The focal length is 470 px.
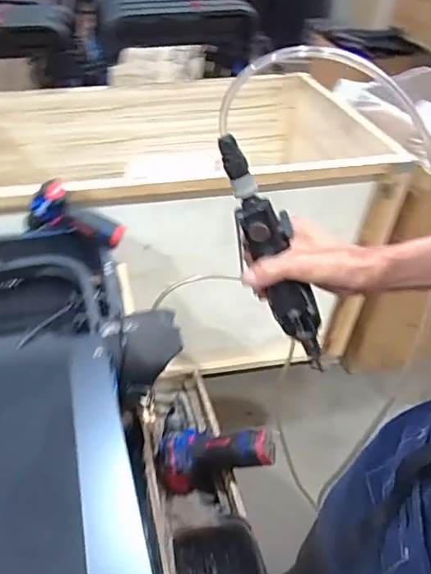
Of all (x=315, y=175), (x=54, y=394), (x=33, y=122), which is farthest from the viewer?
(x=33, y=122)

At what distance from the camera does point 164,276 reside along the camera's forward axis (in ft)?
4.16

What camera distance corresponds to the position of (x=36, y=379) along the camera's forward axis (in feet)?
1.82

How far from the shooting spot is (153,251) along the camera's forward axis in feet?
3.95

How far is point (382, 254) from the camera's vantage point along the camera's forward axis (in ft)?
1.62

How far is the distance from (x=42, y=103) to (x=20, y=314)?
3.144ft

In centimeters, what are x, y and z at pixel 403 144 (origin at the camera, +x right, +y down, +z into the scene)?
(51.4, -40.5, 137.0)

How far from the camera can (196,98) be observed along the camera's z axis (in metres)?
1.55

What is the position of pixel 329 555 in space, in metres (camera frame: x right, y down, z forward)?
(0.145, 0.352, 0.698)

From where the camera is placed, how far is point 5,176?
155.2 centimetres

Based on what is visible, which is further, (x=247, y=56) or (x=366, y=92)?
(x=247, y=56)

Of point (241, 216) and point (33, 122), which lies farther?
point (33, 122)

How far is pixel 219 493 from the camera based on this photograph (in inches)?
32.80

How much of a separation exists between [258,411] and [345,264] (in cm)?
120.7

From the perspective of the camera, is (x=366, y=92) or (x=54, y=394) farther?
(x=366, y=92)

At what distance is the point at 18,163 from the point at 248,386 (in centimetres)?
109.1

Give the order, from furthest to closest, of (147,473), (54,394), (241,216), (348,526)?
(147,473) > (348,526) > (54,394) > (241,216)

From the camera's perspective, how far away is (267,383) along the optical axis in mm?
1668

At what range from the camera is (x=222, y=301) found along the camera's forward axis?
137.0cm

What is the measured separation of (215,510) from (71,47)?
128.5cm

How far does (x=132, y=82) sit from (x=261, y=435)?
1.16 m

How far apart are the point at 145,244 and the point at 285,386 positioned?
0.77 meters

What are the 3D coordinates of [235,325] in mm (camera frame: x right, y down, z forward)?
(52, 106, 1432)
